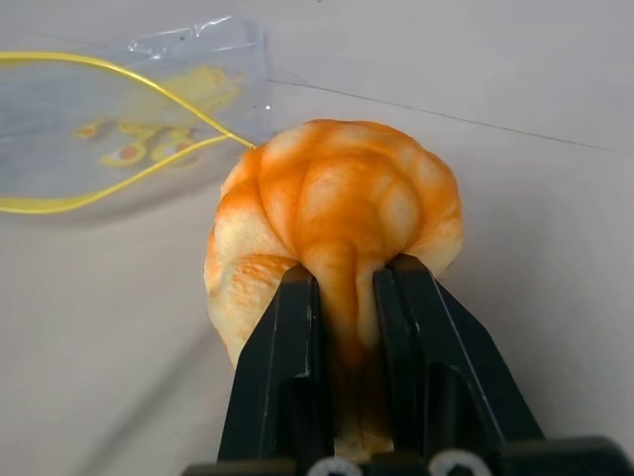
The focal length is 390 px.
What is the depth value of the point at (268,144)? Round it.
0.10m.
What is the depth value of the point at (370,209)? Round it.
0.08m.
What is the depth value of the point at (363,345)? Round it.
0.07m.
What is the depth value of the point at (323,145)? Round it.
0.10m.
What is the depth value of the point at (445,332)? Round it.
0.06m.
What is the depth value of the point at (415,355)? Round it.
0.06m.
